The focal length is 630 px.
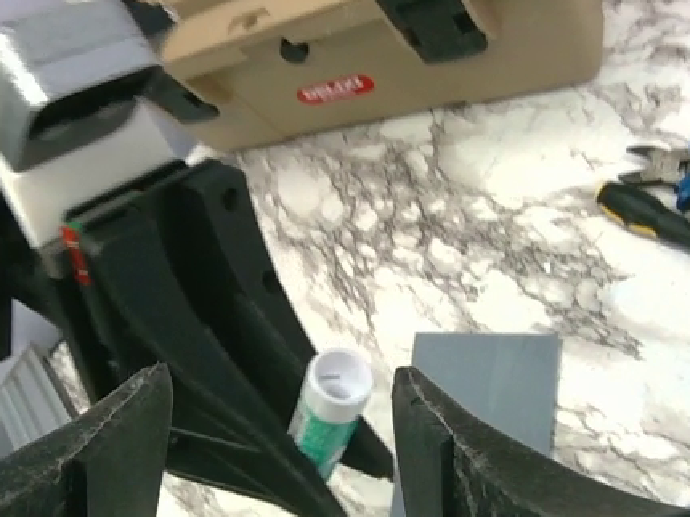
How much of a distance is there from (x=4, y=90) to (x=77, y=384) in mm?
640

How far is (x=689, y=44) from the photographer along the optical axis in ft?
1.577

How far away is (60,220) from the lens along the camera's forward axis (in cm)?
19.1

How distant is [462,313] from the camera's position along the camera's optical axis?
489mm

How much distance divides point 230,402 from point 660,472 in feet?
0.989

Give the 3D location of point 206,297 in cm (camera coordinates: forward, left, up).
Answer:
(21.7, 4.9, -1.4)

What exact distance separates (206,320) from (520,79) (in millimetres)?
383

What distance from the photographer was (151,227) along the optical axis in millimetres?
190

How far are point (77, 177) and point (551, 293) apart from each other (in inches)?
14.03

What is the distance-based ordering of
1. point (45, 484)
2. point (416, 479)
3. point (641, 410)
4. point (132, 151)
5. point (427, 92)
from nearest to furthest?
point (45, 484) → point (416, 479) → point (132, 151) → point (641, 410) → point (427, 92)

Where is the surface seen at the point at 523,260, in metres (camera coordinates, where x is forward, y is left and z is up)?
(0.481, -0.134, -0.002)

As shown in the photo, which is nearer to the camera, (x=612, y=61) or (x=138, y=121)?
(x=138, y=121)

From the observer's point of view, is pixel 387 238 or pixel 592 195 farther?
pixel 387 238

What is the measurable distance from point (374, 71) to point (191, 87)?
160 millimetres

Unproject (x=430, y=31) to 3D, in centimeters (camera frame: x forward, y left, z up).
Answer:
(43.5, -5.7, 15.2)

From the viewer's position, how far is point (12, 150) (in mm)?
166

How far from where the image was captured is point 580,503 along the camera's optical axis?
0.069 meters

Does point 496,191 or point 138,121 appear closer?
point 138,121

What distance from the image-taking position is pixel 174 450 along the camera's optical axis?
22.5cm

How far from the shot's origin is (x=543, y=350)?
44.3 cm

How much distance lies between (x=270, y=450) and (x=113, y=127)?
0.113m

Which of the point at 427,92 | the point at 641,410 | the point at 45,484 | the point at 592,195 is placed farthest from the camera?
the point at 427,92

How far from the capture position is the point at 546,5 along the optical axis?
43.0cm
